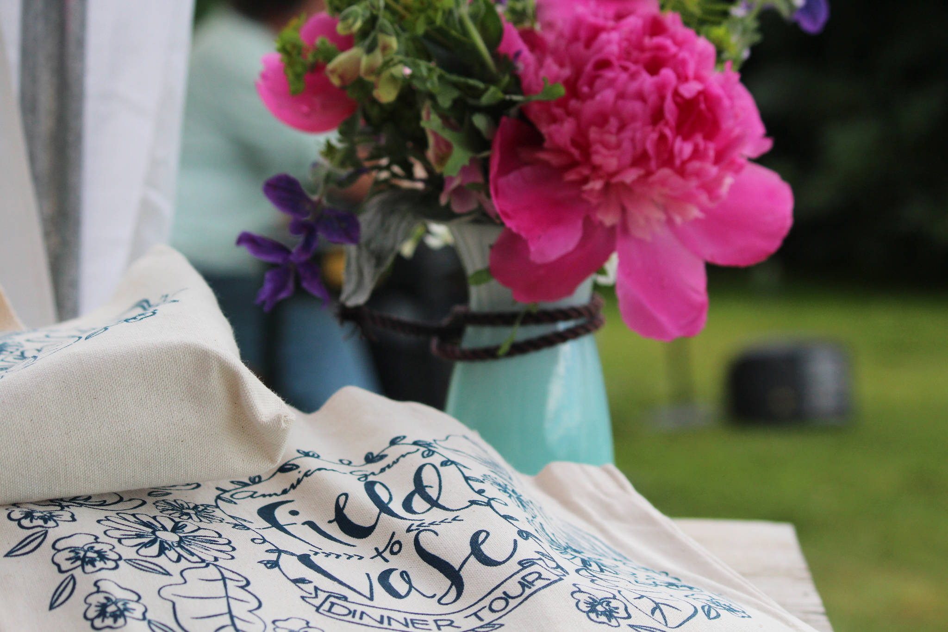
1. How wide is the magenta peony bloom at (633, 168) from the gripper's point of view? (in cm) No need to be exact. Answer in JSON.
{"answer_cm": 15}
2. Grasp planning: width of the teal ceramic vase? (in cm) No need to be exact. Answer in JSON.
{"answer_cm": 7}
3. What's the end-to-end length of the peony petal at (534, 195)? (in cm) No need to be exact. Answer in JSON.
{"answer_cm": 6}
4. The twisted rope tie — real length? (in cm) No need to be exact. Answer in JSON.
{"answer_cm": 13}
5. Checking: how far is the peony petal at (534, 195) from my camera right now? (in cm) No need to be exact. Answer in JSON.
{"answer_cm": 57}
